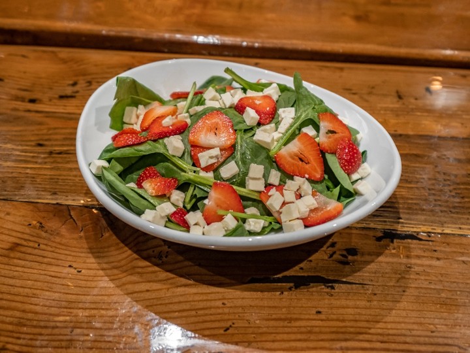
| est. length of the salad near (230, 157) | 20.7 centimetres. |
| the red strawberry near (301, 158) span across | 3.3 centimetres. |
